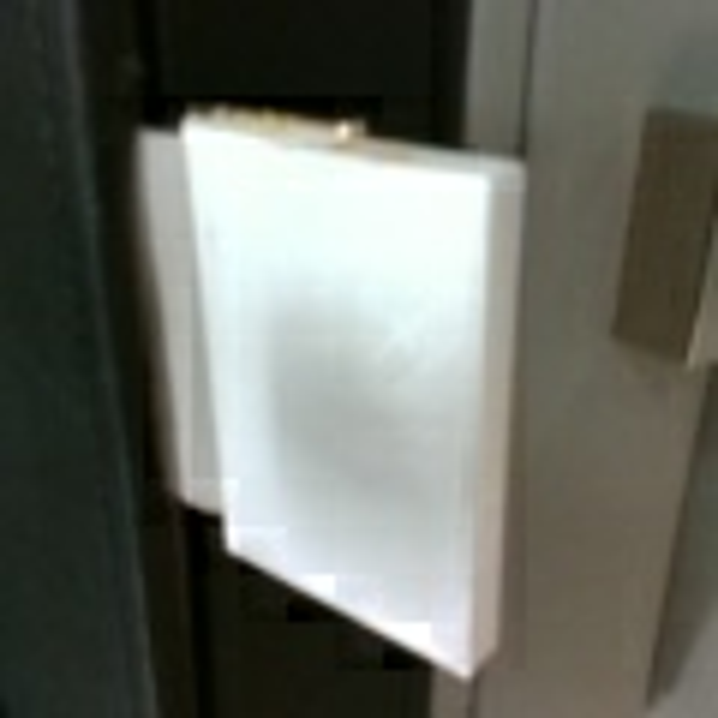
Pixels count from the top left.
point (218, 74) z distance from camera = 9 cm
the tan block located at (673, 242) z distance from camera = 13 cm
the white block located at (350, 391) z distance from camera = 7 cm
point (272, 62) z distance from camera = 9 cm
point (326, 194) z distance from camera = 7 cm
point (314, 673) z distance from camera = 13 cm
